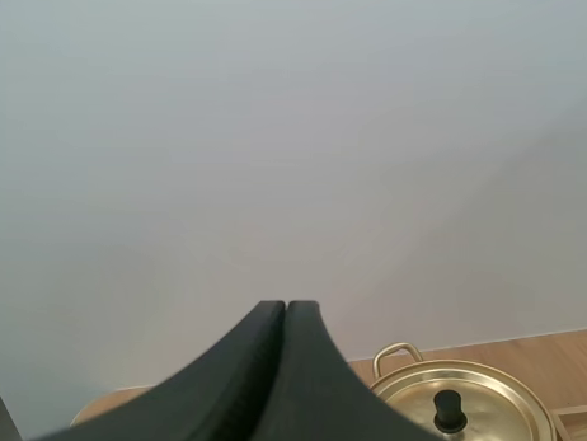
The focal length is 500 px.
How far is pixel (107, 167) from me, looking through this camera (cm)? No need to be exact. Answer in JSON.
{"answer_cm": 56}
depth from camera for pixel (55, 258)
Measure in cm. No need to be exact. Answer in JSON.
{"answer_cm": 61}
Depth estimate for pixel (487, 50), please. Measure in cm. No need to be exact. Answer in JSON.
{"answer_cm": 48}
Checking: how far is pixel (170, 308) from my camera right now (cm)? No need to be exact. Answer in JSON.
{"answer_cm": 63}
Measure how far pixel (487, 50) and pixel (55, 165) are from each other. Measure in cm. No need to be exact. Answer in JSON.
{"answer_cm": 48}
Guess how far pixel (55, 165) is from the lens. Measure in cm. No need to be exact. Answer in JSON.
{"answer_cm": 56}
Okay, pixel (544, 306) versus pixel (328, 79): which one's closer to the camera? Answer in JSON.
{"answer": "pixel (328, 79)"}
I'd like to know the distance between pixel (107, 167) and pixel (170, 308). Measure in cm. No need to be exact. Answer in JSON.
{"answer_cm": 19}
